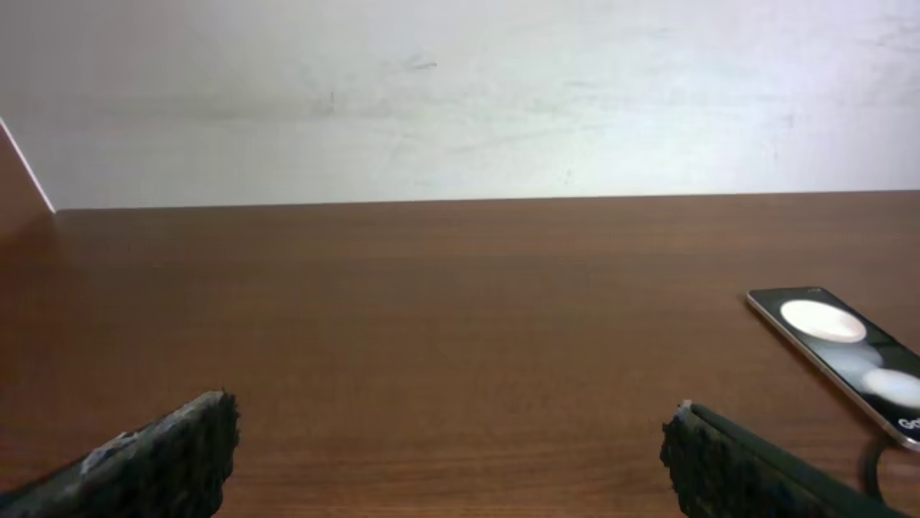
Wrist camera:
What's the sideways correction so the jaws line up with the phone @ (848, 346) in mm? Just the number. Positive means left.
Answer:
-289
If the gripper moves 300 mm in the direction it points, is it still short of the phone @ (848, 346), or not? Answer yes or no.
Answer:
no
